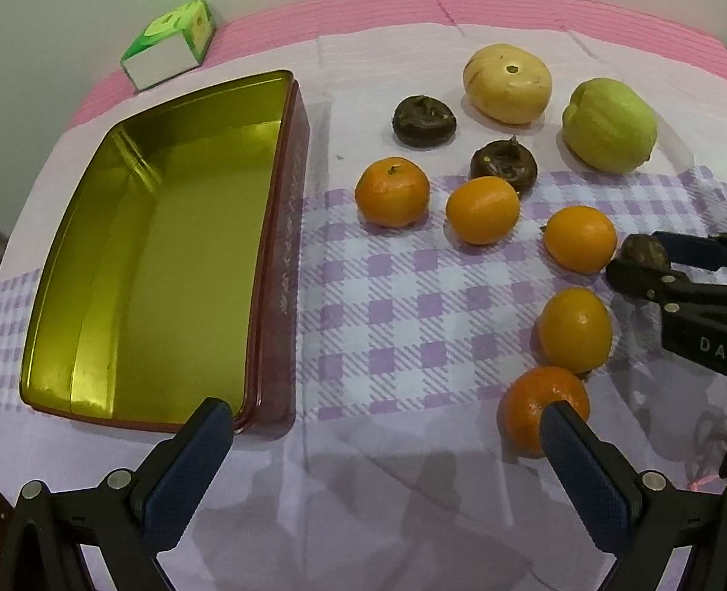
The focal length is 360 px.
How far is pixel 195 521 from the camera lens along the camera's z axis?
15.1 cm

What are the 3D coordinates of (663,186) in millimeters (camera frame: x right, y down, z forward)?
(229, -85, 199)

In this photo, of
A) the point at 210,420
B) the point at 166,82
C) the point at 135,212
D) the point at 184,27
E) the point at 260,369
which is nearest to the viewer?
the point at 210,420

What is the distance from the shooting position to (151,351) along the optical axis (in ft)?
0.640

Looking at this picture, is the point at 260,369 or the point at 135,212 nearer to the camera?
the point at 260,369

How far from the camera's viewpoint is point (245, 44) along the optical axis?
0.355 m

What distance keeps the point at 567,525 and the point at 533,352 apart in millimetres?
92

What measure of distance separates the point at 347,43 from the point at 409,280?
28.6 cm

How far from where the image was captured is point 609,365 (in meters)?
0.158

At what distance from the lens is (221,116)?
25.3 cm

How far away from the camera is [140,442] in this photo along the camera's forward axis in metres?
0.172

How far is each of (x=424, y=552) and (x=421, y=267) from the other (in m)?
0.146

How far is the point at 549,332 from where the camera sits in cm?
14.8

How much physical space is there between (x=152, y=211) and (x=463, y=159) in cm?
23.4

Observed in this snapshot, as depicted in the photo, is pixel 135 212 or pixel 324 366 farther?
pixel 135 212

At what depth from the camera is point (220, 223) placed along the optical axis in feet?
0.748

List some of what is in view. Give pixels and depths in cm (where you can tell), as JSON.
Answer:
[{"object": "orange", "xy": [536, 406]}, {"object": "open toffee tin", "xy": [159, 249], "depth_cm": 22.7}, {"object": "purple checked cloth", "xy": [396, 309], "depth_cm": 18.7}, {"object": "green fruit", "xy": [609, 124], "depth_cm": 16.8}, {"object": "yellow fruit", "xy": [508, 83], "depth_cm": 20.1}, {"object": "dark brown fruit", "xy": [644, 251], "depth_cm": 15.6}]

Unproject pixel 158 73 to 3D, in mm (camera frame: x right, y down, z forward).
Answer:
(-260, -275, 338)
